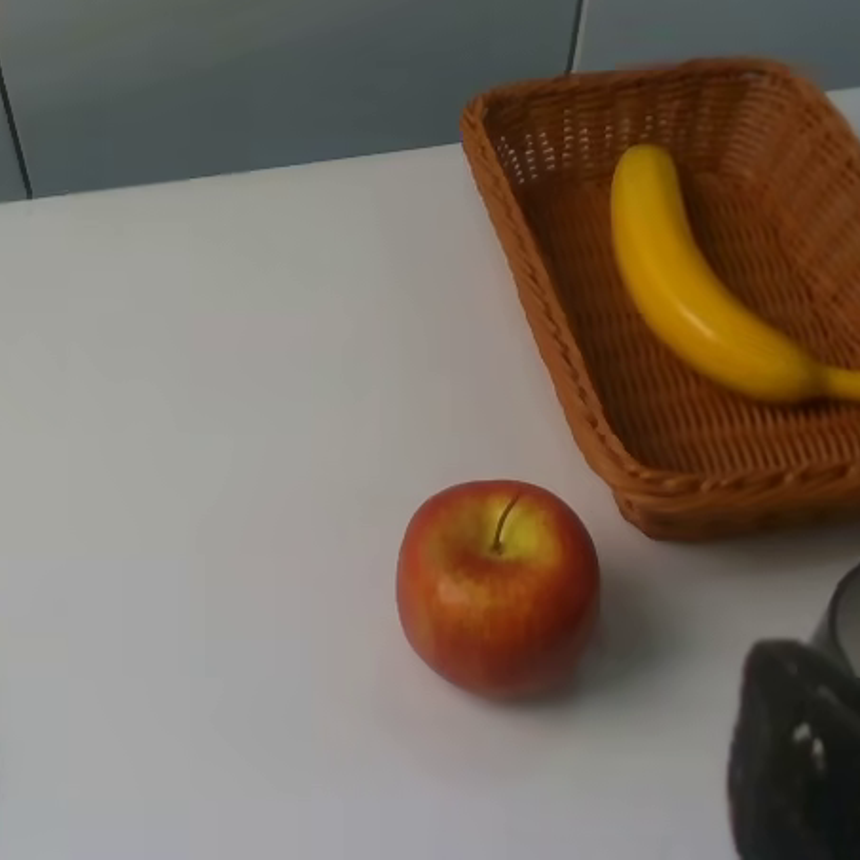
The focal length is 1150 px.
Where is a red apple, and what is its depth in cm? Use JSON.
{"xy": [498, 583], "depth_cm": 41.8}
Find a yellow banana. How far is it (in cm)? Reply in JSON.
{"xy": [701, 281], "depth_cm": 54.9}
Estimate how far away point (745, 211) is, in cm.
63.1
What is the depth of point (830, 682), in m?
0.111
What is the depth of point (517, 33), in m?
0.755
